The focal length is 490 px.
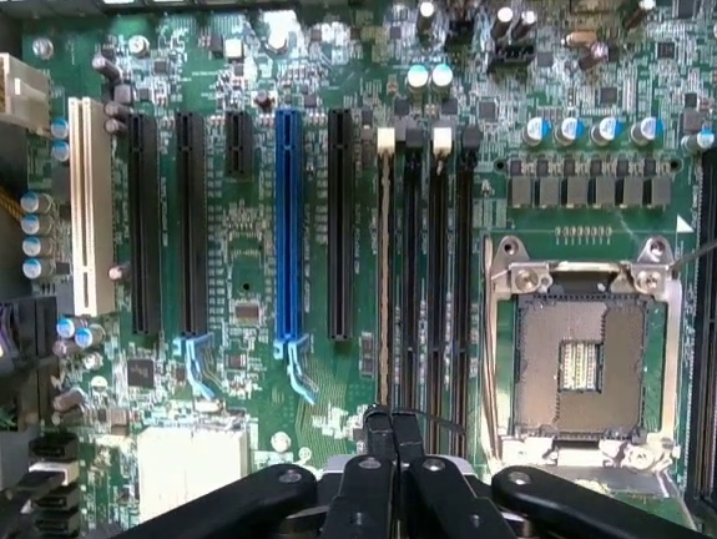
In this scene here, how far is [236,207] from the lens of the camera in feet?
0.66

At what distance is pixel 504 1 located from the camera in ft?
0.63

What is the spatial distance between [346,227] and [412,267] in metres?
0.03

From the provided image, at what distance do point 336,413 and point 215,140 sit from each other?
123mm

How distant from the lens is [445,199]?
0.19 meters

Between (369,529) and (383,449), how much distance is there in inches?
1.73

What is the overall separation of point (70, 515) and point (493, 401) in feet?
0.62

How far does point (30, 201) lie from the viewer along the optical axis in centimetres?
19.7

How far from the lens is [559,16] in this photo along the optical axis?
0.19 m

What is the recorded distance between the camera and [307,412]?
0.20 m

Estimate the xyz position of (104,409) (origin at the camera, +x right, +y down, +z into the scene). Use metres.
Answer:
(-0.110, 0.061, 0.207)

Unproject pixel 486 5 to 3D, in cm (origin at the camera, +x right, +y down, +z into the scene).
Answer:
(5.0, -10.2, 19.2)

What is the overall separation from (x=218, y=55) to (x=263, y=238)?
3.02 inches

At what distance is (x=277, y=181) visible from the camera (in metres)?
0.19

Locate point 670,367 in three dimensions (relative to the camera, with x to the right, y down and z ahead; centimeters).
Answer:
(12.3, 3.9, 19.4)

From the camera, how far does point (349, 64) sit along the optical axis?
0.20 metres

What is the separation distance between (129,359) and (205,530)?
0.14 meters

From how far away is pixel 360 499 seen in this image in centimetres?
9.1
